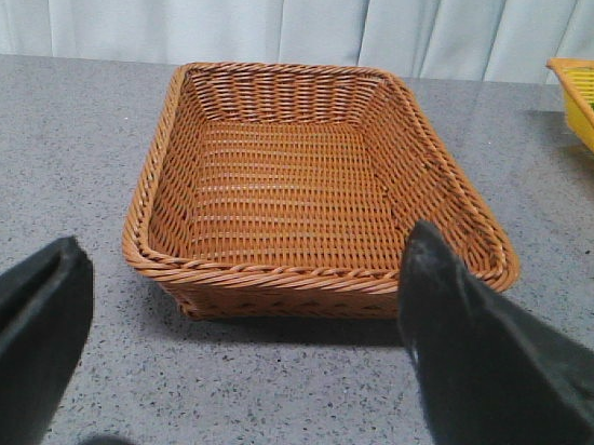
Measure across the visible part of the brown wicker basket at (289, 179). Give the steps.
Physical span: about 24.3 cm
Opposite edges: (136, 191), (474, 189)
Apparent span = sqrt((474 - 136)^2 + (191 - 189)^2) = 338 px
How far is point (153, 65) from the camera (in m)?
0.752
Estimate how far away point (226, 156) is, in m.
0.520
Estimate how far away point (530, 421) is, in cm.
7.1
